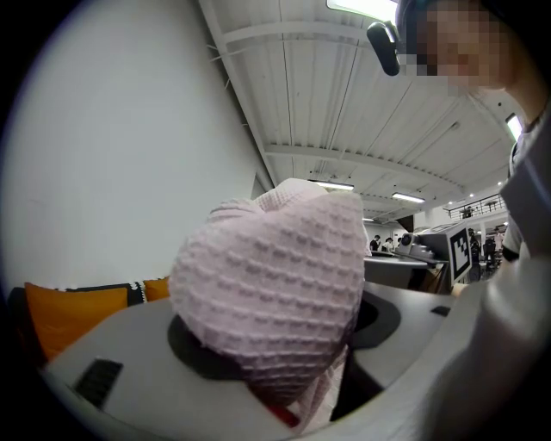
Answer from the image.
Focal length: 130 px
Is point (214, 159) nearer the camera than point (244, 145), or is it the reverse?
=> Point (214, 159) is closer.
camera-to-point (363, 158) minus camera-to-point (283, 119) (m)? Roughly is fine.
=> Point (363, 158) is farther by 0.5m.
If you measured straight from point (214, 159) to point (250, 135) with a ruler, what would you get (m)? Roughly is fine.
=> Approximately 1.1m.
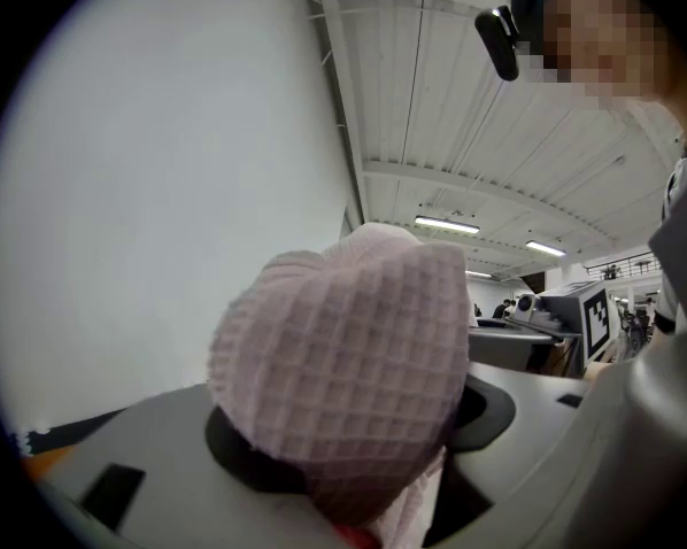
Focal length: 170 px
Is point (375, 153) nearer the camera than point (323, 131), or is it the reverse?
=> Point (323, 131) is closer.
If you measured straight from point (408, 194) to point (331, 160) with a ruler, what would you get (m)? Roughly is fine.
=> Approximately 1.7m.
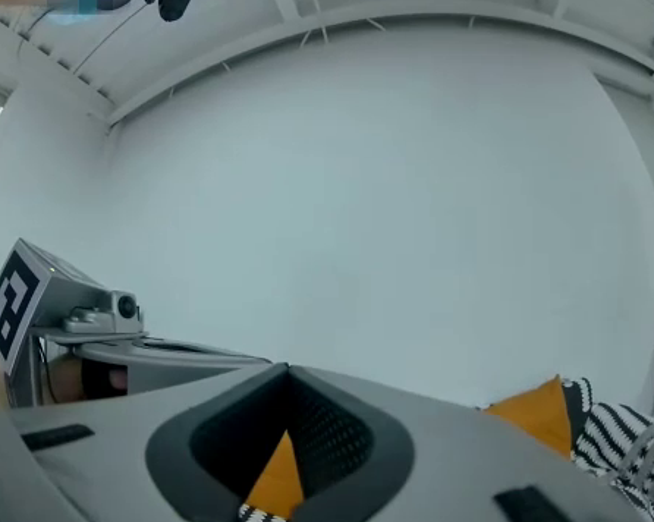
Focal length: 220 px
Is point (134, 88) nearer the camera than point (390, 383), or is it the reverse?
=> Point (390, 383) is closer.
If you measured straight from point (258, 263) to point (395, 269) with a ruler, what would you get (m)? Roughly is fine.
=> Approximately 0.6m.
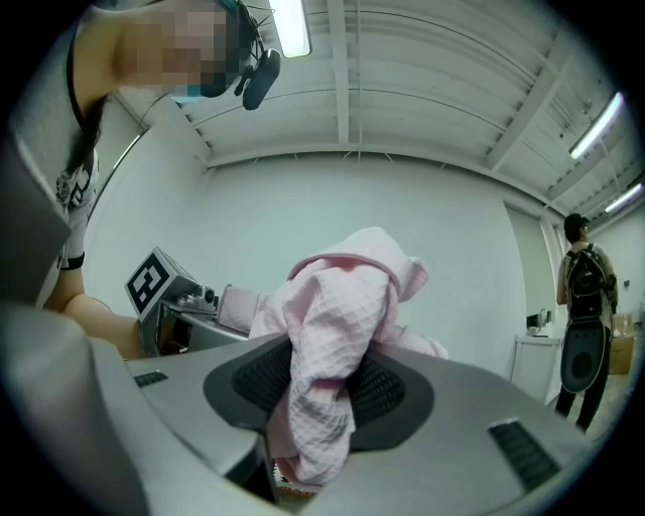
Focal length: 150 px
If you measured straight from point (266, 215) to point (284, 160) with a ruler, what would you get (m)? Roughly is fine.
=> Approximately 0.8m.
